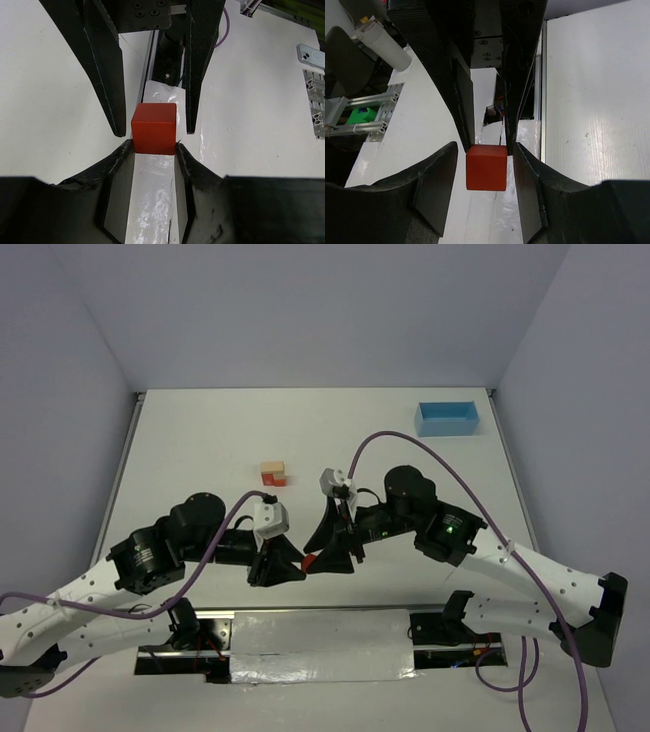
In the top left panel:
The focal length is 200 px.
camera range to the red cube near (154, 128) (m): 0.135
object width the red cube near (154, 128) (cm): 3.0
